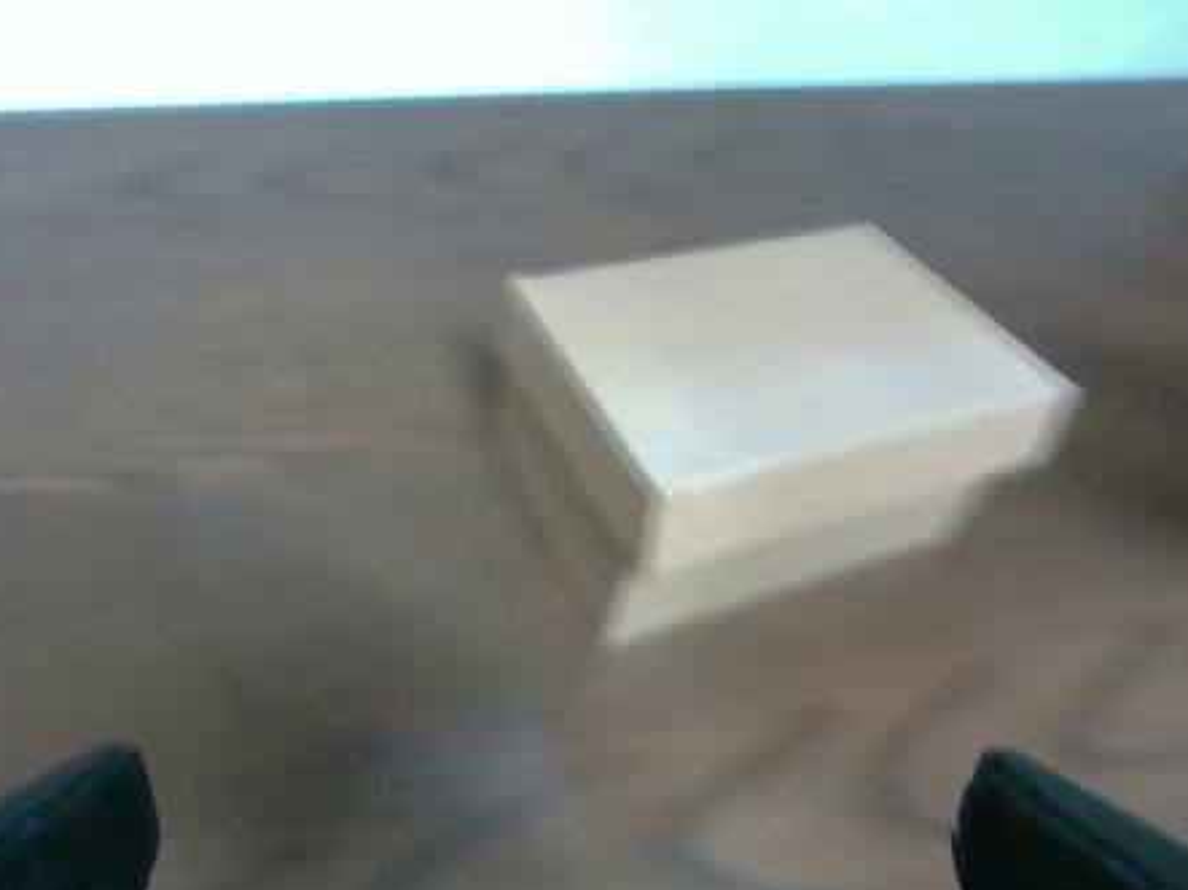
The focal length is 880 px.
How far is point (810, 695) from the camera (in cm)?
37.6
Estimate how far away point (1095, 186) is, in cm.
69.7
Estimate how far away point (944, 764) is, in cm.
36.3
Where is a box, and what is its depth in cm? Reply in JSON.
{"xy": [772, 404], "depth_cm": 32.6}
